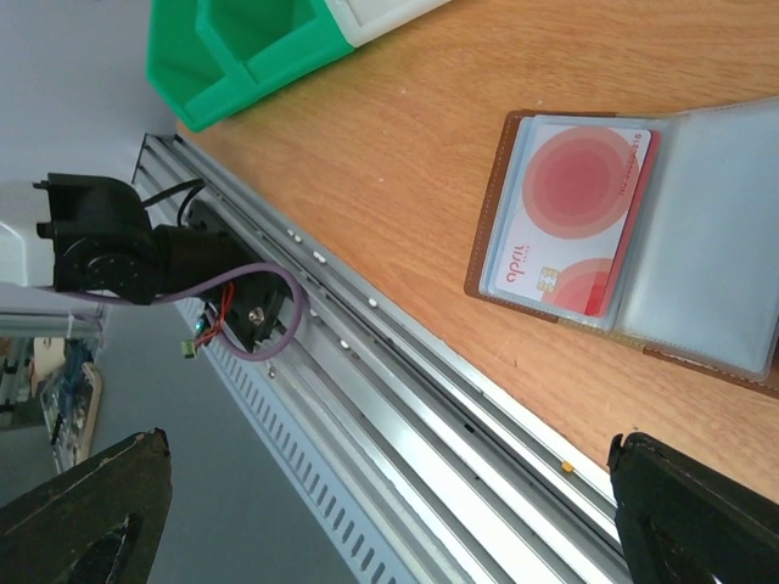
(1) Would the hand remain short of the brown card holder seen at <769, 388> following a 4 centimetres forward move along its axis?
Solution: Yep.
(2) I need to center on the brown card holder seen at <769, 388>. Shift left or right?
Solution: Right.
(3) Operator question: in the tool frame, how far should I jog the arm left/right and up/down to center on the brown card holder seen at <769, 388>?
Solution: Right 13.5 centimetres, down 3.3 centimetres.
